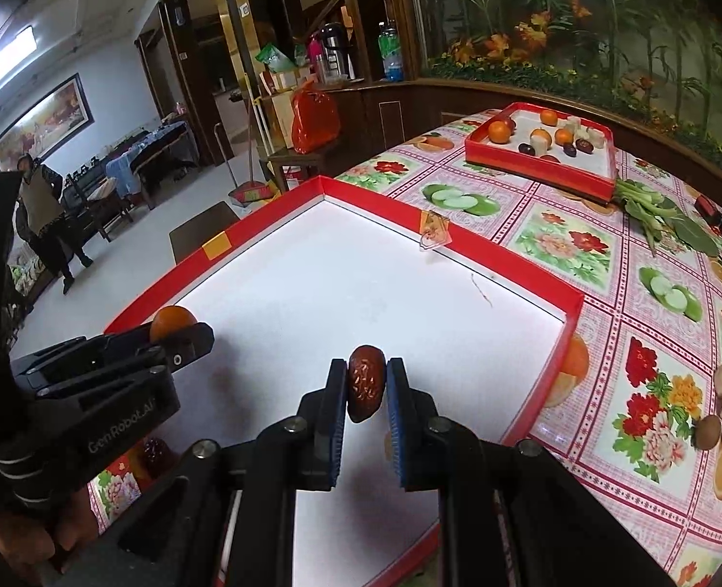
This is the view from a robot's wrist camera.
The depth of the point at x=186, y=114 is 2.67 m.
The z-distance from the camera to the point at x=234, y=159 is 3.07 m.
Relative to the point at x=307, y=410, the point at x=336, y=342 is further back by 0.10 m.
